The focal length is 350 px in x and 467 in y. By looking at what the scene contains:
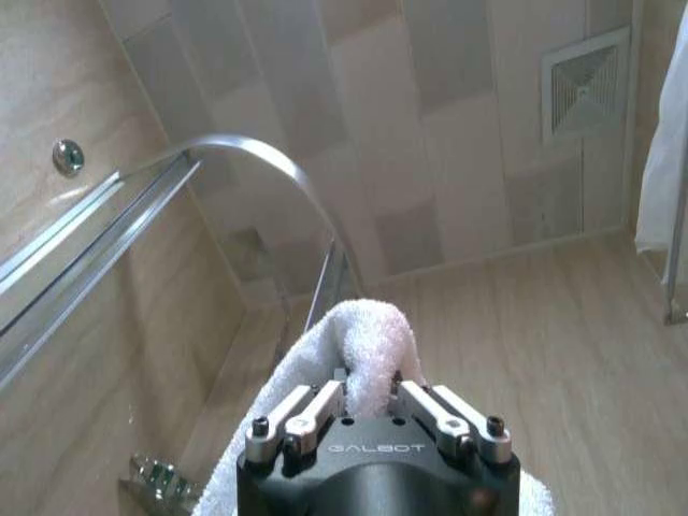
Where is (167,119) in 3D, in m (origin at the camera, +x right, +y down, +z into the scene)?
(-0.892, -0.532, 1.718)

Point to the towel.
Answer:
[371,344]

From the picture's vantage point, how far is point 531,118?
143.0 cm

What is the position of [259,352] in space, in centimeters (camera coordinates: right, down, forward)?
(-46.5, 35.0, 184.2)

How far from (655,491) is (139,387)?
1760mm

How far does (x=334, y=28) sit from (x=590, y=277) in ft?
4.312

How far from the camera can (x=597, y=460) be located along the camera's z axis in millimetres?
1036

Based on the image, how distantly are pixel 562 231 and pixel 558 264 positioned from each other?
0.137 m

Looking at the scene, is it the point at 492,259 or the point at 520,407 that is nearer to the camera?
the point at 520,407

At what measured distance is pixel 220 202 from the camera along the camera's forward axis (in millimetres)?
1859

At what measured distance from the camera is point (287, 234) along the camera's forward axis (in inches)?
73.73

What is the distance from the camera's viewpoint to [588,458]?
1.047m

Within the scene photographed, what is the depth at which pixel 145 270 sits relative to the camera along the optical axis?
60.83 inches

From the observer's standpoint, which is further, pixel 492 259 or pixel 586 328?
pixel 492 259

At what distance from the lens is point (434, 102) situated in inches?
57.79

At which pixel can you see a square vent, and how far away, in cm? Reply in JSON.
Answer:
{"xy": [585, 81], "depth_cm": 133.7}

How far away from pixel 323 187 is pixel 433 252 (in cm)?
61.2

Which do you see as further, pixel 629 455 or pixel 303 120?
pixel 303 120

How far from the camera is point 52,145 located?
128.4 centimetres
